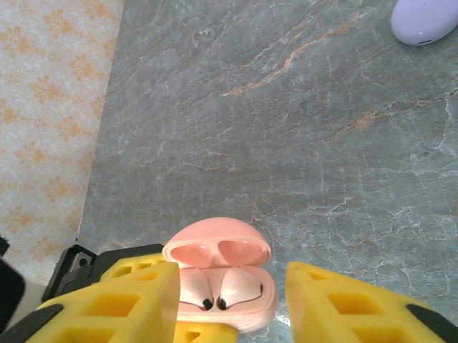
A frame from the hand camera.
Is the small pinkish earbud at column 195, row 289 at a distance of more than 0.01 m from the gripper's fingertips, in a straight line? -> Yes.
Should the gripper move down or up in the image if it needs to close in on the peach earbud at column 240, row 287? -> down
Suppose the gripper extends 0.02 m forward. Do the fingertips end up beyond the point level with the peach earbud at column 240, row 287? -> Yes.
